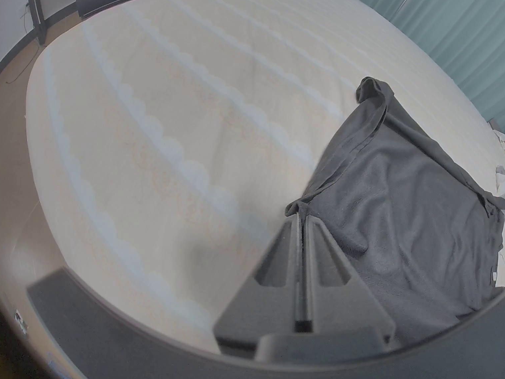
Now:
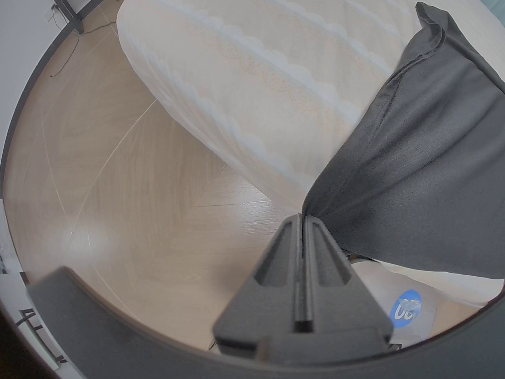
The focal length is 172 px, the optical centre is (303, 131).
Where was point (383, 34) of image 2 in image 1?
[281, 165]
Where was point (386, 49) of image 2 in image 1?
[276, 198]
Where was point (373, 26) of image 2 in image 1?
[268, 151]
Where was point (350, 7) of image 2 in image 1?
[239, 118]
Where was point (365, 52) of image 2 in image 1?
[235, 214]
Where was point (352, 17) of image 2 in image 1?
[234, 139]
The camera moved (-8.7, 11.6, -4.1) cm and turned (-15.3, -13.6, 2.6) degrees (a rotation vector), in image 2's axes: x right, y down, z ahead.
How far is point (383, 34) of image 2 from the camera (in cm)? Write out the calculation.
Match in image 1: (281, 165)
Lens distortion: too large to triangulate
Estimated depth ≈ 19.2 cm
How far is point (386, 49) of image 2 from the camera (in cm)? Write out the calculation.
Match in image 1: (276, 198)
Lens distortion: too large to triangulate
Estimated depth ≈ 18.3 cm
